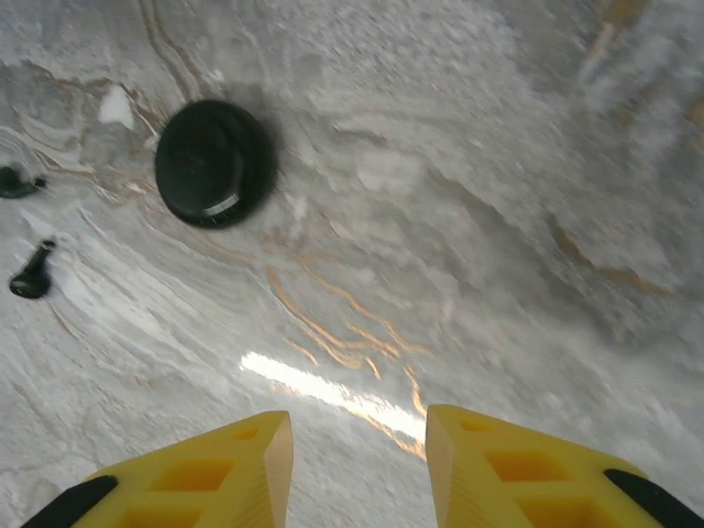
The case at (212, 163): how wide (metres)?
0.048 metres
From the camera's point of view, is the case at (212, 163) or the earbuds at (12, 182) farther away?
the earbuds
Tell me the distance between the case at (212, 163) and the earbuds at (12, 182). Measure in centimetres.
14.0 centimetres
